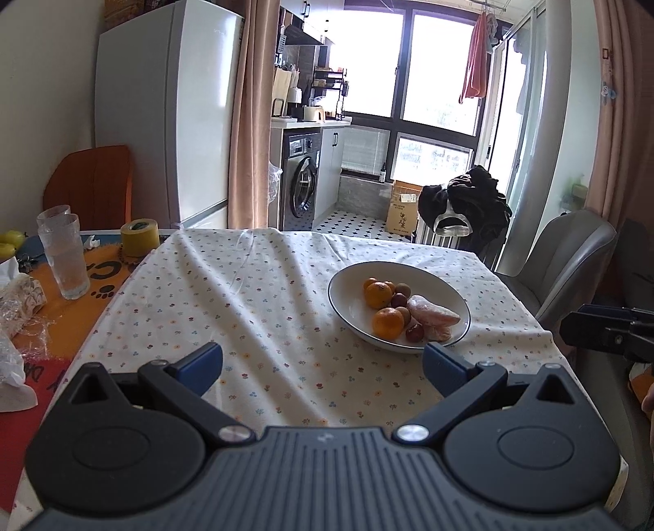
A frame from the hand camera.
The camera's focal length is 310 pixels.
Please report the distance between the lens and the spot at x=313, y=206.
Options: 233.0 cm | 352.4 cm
233.0 cm
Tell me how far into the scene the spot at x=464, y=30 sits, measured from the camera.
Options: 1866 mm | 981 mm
1866 mm
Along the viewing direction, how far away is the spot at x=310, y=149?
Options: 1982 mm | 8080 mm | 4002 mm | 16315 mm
1982 mm
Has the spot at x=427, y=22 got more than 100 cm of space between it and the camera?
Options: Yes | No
Yes
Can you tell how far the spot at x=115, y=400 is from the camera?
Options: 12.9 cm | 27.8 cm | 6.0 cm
6.0 cm
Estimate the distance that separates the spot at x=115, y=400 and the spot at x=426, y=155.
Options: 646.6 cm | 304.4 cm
304.4 cm
